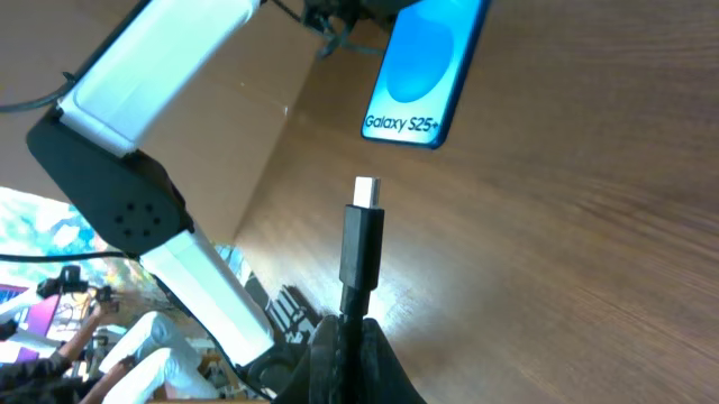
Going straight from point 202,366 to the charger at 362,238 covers 207 cm.
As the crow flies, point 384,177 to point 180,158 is 54 cm.
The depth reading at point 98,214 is 29 cm.
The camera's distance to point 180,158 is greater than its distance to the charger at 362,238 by 78 cm.
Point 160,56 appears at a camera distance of 29 cm.
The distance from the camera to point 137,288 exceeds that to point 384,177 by 193 cm.
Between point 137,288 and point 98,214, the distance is 268 cm.
